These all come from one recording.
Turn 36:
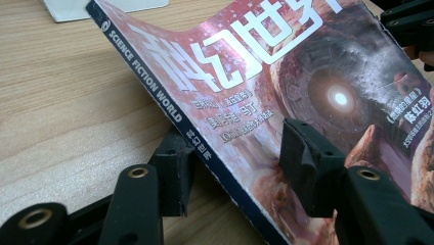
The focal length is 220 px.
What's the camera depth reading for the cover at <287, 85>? 14.0 cm
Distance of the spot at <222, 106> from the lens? 10.3 cm
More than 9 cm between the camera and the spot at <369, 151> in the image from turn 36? yes
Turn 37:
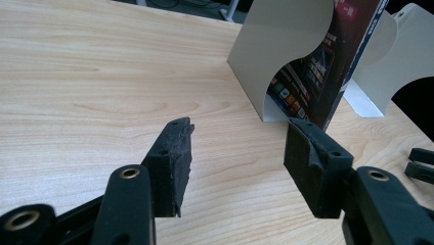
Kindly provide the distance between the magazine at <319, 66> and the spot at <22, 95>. 31.7 cm
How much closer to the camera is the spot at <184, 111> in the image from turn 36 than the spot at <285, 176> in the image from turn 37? 19.9 cm
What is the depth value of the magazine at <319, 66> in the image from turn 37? 25.8 cm
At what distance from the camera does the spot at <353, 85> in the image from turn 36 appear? 14.7 cm
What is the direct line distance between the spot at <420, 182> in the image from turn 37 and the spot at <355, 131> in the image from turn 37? 12.6 cm
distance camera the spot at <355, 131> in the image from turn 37 39.4 cm
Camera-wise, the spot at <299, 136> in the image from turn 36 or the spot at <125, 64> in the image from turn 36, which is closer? the spot at <299, 136> in the image from turn 36
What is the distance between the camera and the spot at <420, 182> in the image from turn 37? 36.4 cm
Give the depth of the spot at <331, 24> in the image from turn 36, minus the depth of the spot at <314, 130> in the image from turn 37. 6.9 cm
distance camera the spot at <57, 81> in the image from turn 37 24.3 cm
